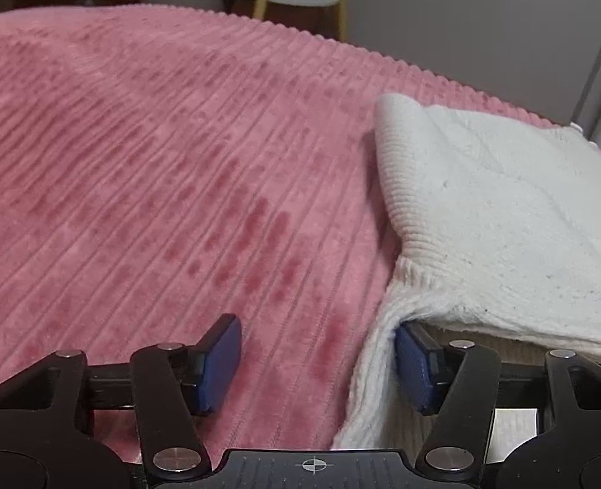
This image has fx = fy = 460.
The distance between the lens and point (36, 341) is 14.8cm.
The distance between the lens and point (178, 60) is 30.9cm.
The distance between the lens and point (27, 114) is 24.2cm.
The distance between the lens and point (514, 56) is 140.8cm.
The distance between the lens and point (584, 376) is 8.5cm.
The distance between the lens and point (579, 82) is 134.4cm.
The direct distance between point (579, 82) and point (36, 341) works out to 171.2cm.
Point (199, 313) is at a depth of 17.0cm.
